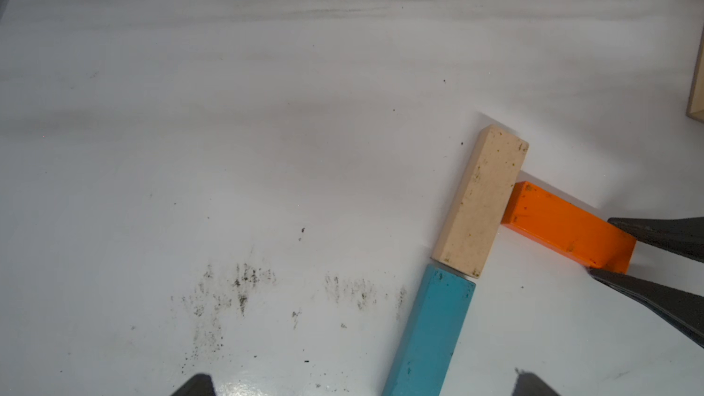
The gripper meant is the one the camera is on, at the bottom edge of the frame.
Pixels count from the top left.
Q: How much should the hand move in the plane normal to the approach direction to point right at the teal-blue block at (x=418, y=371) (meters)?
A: 0.031 m to the right / 0.075 m down.
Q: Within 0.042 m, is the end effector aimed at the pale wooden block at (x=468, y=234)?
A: No.
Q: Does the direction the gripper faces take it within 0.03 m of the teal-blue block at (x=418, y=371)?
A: No.
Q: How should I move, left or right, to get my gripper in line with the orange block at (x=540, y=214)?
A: Right.
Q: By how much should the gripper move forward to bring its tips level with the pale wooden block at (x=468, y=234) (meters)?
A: Around 0.107 m.
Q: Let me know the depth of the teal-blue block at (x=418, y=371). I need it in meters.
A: Around 0.188 m.
